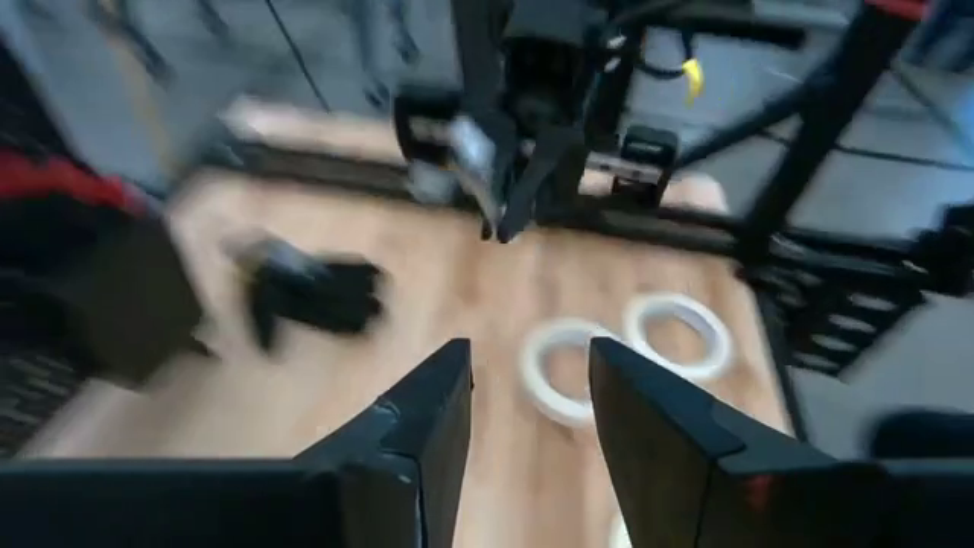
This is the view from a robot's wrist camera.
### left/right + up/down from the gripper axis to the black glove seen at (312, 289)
7.5 in left and 4.8 in down.

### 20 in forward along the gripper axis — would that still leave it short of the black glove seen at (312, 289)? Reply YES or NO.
NO.

